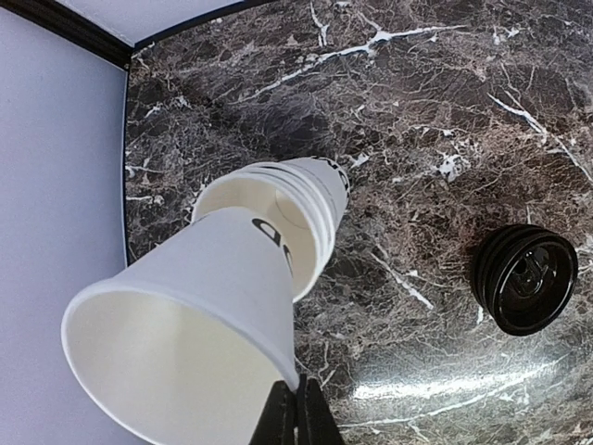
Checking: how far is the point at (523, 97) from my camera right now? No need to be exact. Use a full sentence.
The point at (523, 97) has a depth from the camera of 26 centimetres.
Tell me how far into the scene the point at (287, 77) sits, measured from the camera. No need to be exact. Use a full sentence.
The distance from the camera to the point at (287, 77) is 33 centimetres.
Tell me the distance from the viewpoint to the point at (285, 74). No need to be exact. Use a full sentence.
The distance between the lens and the point at (285, 74) is 33 centimetres.
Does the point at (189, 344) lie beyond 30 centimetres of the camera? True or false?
False.
